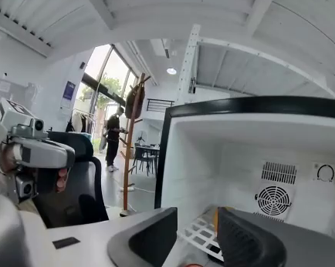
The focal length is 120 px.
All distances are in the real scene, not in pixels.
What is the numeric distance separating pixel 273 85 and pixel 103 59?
16.957ft

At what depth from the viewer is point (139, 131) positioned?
5875 millimetres

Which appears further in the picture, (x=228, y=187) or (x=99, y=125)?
(x=99, y=125)

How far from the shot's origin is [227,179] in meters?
0.30

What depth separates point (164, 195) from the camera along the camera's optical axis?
0.19 m

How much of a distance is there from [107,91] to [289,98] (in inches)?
213.67

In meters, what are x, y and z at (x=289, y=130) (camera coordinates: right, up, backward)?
(0.137, 0.009, -0.089)

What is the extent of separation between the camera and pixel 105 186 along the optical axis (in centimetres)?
258.6

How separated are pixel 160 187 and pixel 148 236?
0.490 ft

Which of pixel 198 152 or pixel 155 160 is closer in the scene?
pixel 198 152

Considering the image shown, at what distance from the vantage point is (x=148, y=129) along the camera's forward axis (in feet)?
20.75

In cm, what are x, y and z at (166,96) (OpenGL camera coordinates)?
(-10.6, 212.0, -662.9)

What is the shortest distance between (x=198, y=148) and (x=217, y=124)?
106 mm

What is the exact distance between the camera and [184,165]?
0.734 feet

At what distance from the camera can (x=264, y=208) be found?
195 millimetres

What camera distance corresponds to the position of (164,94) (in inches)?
262.24

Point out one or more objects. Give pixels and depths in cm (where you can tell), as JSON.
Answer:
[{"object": "open fridge", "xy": [204, 154], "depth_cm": 27.1}, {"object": "yellow fruit", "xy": [216, 219]}]

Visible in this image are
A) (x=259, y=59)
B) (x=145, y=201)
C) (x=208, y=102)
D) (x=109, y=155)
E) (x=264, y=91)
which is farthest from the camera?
(x=109, y=155)
